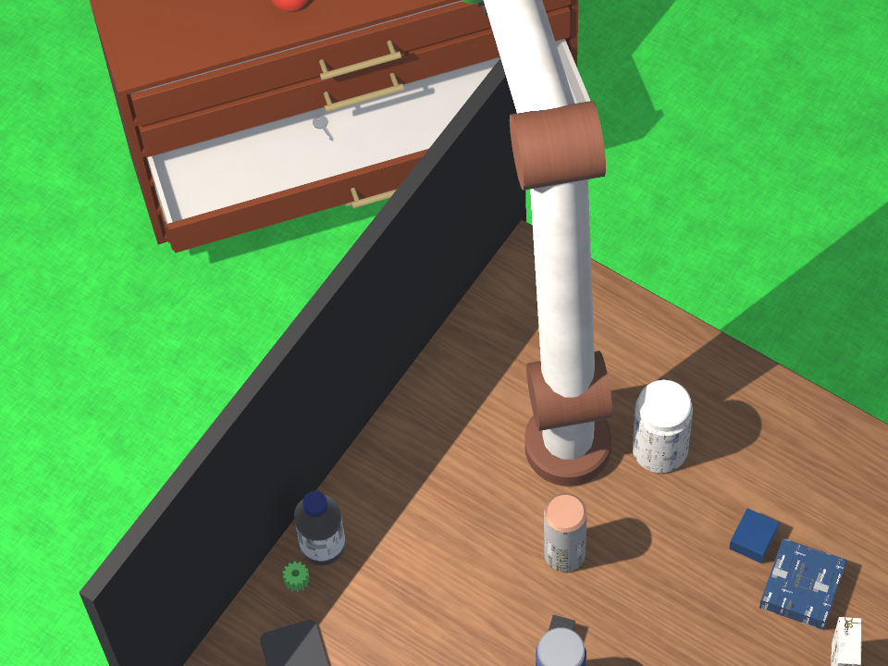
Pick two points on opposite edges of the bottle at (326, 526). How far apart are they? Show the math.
True span ≈ 5.8 cm
Opposite edges: (297, 532), (342, 523)
Span in the image = √((342 − 297)² + (532 − 523)²) = 46 px
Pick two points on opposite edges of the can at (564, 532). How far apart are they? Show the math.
True span ≈ 5.2 cm
Opposite edges: (544, 532), (585, 532)
Span in the image = 585 − 544 = 41 px
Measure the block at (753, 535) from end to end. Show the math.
True span ≈ 5.8 cm
Opposite edges: (744, 555), (764, 515)
Span in the image = √((764 − 744)² + (555 − 515)²) = 45 px
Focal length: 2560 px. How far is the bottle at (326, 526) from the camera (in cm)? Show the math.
Distance = focal length × true span ÷ span in the image = 2560 × 5.8 ÷ 46 = 322.8 cm
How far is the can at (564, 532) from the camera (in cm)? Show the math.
Distance = focal length × true span ÷ span in the image = 2560 × 5.2 ÷ 41 = 324.7 cm
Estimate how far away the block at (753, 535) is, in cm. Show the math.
Distance = focal length × true span ÷ span in the image = 2560 × 5.8 ÷ 45 = 330.0 cm
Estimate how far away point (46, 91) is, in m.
4.736
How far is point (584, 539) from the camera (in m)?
3.211
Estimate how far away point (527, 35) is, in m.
2.924
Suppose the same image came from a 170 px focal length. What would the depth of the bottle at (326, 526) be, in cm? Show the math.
Distance = focal length × true span ÷ span in the image = 170 × 5.8 ÷ 46 = 21.4 cm
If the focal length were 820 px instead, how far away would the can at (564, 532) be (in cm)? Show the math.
Distance = focal length × true span ÷ span in the image = 820 × 5.2 ÷ 41 = 104.0 cm
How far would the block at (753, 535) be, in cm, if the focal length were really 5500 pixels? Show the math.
Distance = focal length × true span ÷ span in the image = 5500 × 5.8 ÷ 45 = 708.9 cm
